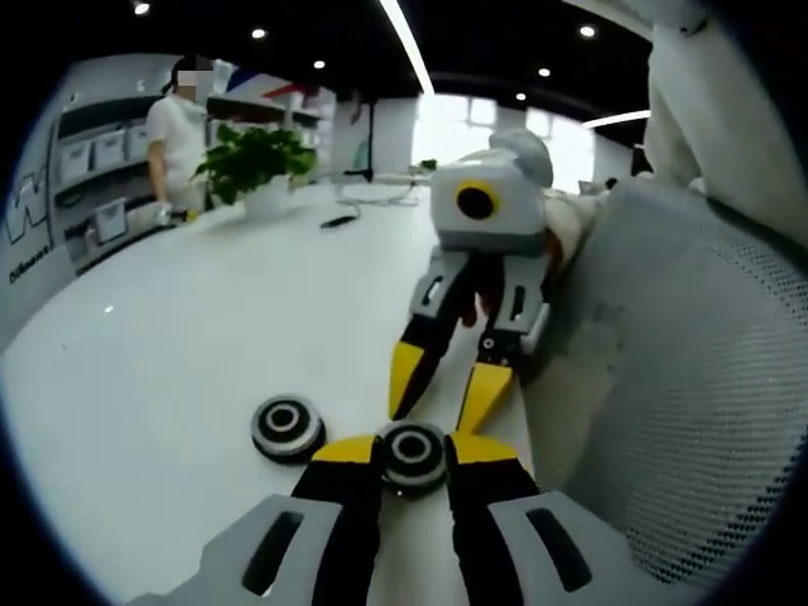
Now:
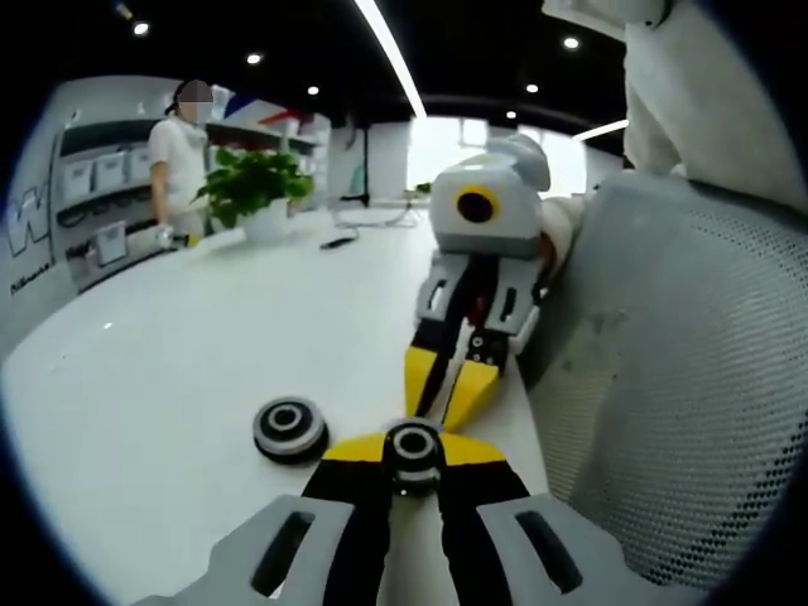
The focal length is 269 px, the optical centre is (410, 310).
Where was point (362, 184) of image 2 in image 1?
[366, 159]
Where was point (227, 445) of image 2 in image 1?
[226, 441]
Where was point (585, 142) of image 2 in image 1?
[594, 129]
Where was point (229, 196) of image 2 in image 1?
[229, 172]
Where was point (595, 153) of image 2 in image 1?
[604, 142]
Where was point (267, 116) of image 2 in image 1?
[270, 90]
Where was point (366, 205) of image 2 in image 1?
[370, 180]
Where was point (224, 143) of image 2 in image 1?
[225, 117]
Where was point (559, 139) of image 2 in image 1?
[569, 125]
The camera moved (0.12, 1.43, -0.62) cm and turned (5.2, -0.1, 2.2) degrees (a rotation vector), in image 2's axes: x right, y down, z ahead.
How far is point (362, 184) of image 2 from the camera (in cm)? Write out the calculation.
Same point in image 1: (366, 159)
Lens distortion: too large to triangulate
Estimated depth ≈ 193.9 cm
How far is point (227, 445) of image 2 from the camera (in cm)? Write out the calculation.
Same point in image 1: (226, 441)
Lens distortion: too large to triangulate
Estimated depth ≈ 12.1 cm
